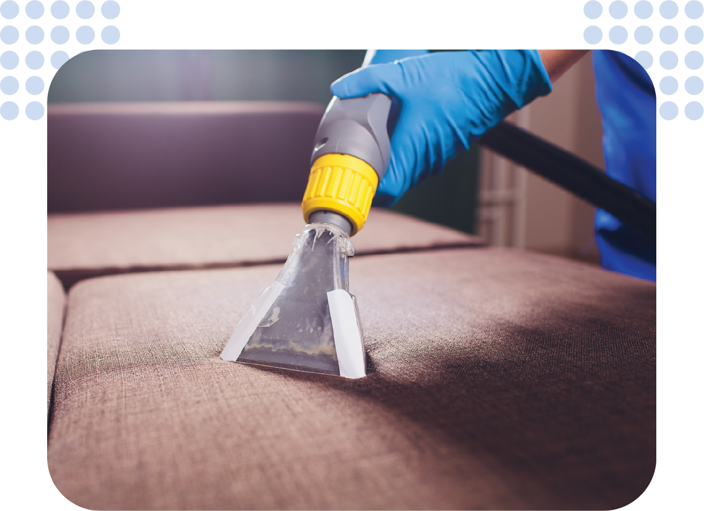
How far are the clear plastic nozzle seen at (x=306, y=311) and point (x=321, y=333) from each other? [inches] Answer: 0.9 inches
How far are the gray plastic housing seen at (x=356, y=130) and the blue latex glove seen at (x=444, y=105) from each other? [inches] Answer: 5.4 inches
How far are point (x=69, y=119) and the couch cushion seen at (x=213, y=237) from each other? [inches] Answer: 19.9 inches
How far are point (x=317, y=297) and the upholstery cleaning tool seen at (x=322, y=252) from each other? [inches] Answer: 1.3 inches
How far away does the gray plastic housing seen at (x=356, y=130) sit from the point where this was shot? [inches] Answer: 20.2 inches
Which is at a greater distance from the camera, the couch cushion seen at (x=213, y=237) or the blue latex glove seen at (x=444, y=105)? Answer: the couch cushion
